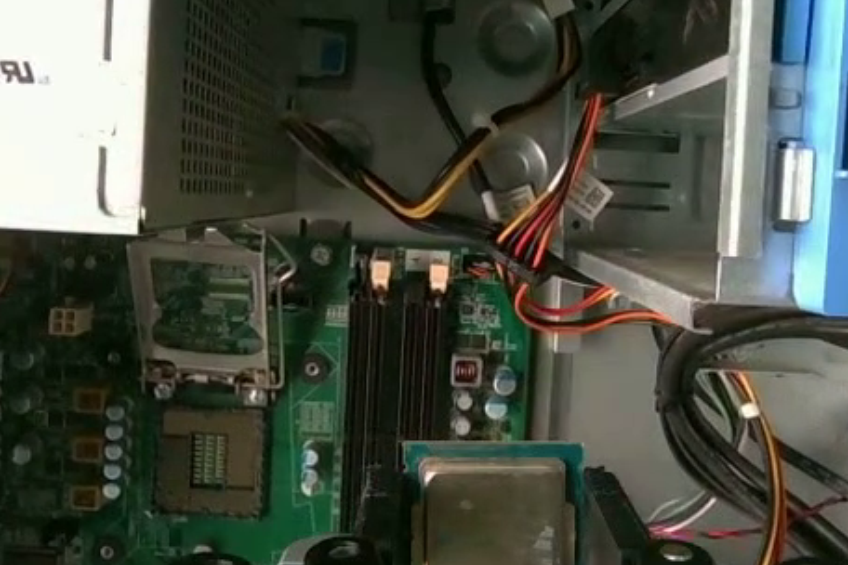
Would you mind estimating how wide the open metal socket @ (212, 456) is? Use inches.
The width across the open metal socket @ (212, 456) works out to 1.7 inches.
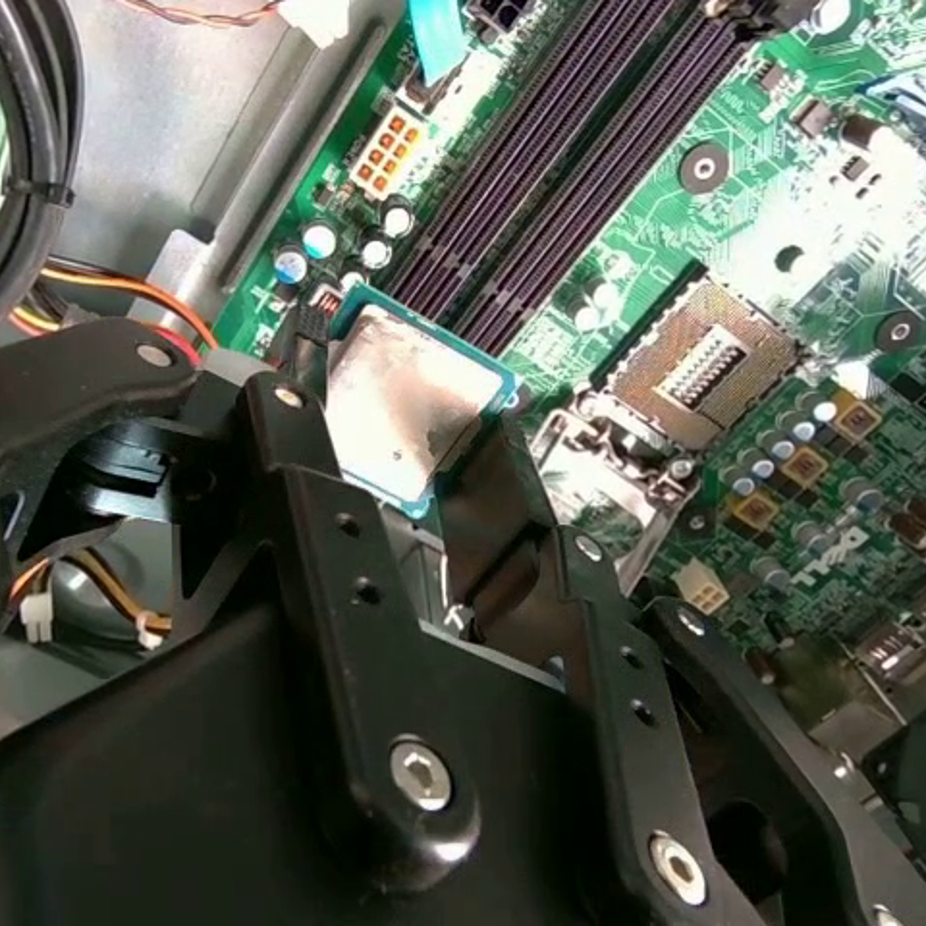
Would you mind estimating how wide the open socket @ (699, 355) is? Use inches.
The width across the open socket @ (699, 355) works out to 1.6 inches.
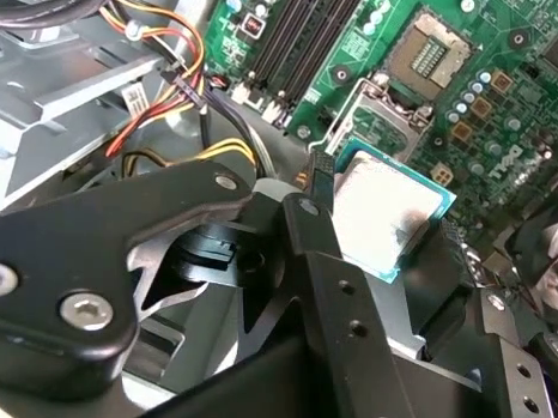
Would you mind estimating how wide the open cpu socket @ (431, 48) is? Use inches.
The width across the open cpu socket @ (431, 48) works out to 1.5 inches.
